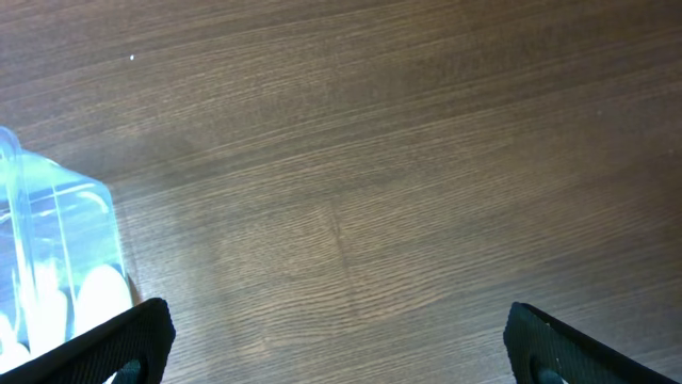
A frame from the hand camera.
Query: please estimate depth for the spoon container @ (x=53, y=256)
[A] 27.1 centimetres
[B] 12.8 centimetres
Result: A
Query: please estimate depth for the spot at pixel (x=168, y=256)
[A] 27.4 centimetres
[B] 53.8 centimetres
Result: A
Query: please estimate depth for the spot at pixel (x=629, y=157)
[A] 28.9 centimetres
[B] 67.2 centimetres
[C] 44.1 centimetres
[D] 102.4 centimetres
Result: A
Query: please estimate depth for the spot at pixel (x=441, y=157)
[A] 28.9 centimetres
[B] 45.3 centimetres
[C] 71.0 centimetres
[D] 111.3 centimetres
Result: A
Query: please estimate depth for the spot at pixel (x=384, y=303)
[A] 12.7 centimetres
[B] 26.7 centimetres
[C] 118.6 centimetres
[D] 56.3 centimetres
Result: B
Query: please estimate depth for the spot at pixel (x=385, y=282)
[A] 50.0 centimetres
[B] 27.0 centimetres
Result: B
